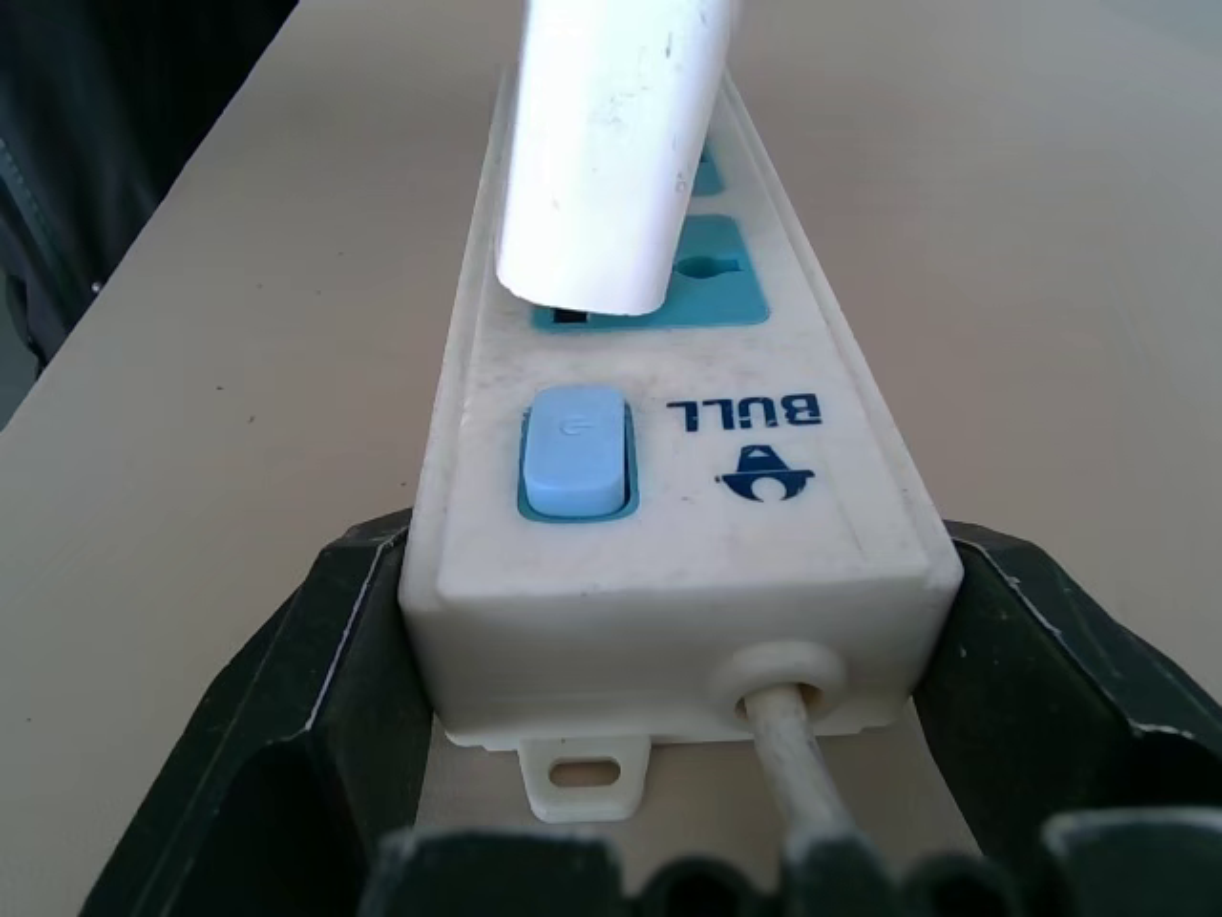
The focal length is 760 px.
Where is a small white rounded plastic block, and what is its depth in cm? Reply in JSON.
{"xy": [617, 81], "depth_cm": 7.4}
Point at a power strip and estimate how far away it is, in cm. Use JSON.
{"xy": [774, 549], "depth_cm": 7.3}
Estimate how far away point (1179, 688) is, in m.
0.060
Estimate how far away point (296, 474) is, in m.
0.128
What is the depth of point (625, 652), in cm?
7.5
